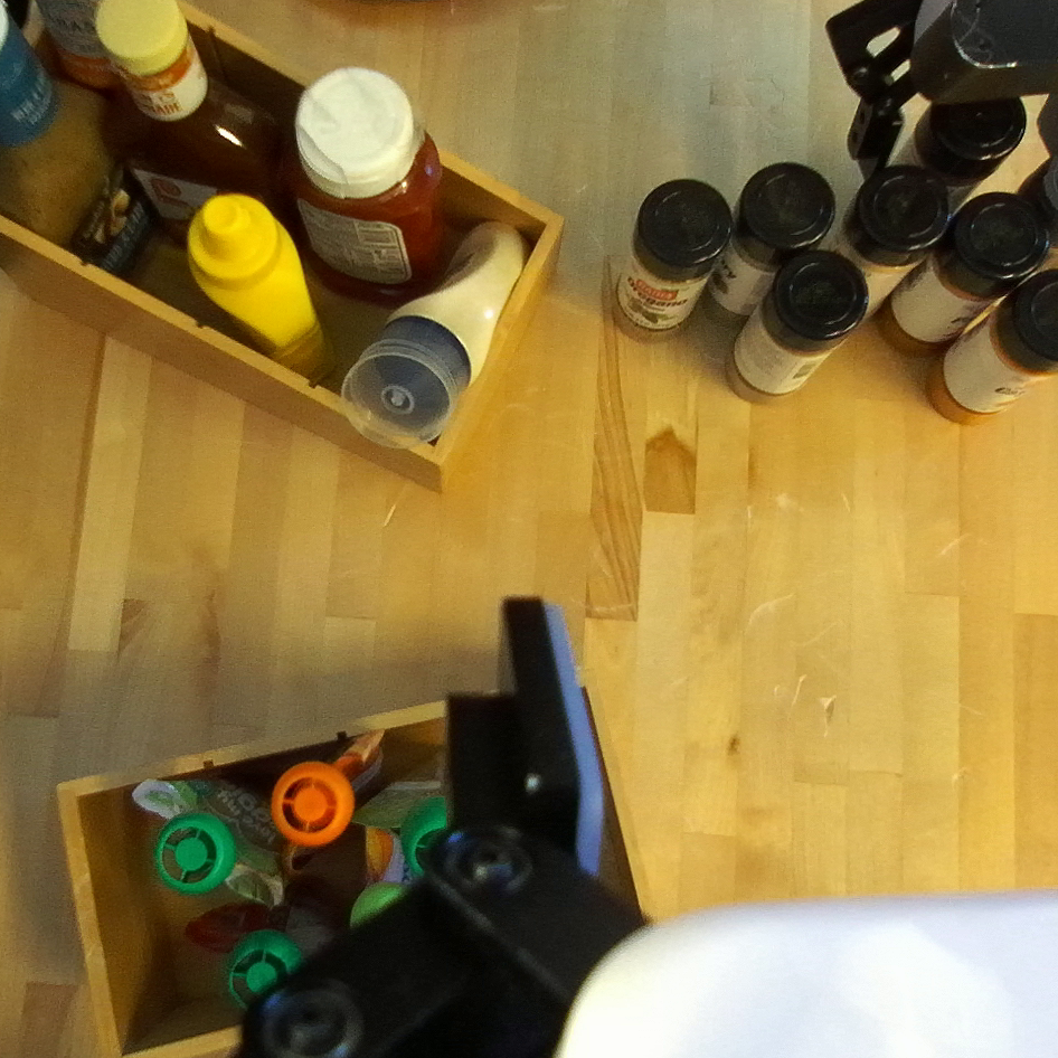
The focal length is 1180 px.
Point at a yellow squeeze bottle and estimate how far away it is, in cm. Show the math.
Position in the image: (247, 268)
Edges: (233, 315), (298, 259)
Size in the image = sqrt((298 - 233)^2 + (315 - 259)^2) = 86 px
Actual size ≈ 3.9 cm
Distance from the camera = focal length * actual size / size in the image = 1180 * 3.9 / 86 = 53.5 cm
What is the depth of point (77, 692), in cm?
64.3
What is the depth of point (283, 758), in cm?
56.6
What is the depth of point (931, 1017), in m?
0.073
